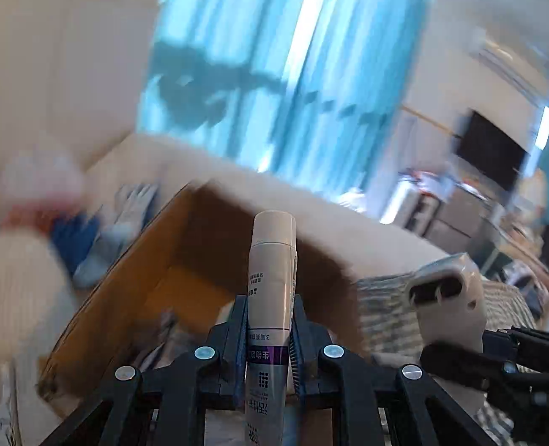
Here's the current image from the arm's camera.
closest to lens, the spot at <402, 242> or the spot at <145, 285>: the spot at <145, 285>
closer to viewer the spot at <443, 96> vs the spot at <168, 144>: the spot at <168, 144>
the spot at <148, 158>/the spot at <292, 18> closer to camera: the spot at <148, 158>
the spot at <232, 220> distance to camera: 31cm
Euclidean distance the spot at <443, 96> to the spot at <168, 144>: 205cm
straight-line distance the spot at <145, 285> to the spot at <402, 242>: 57cm
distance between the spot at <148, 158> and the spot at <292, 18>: 169cm
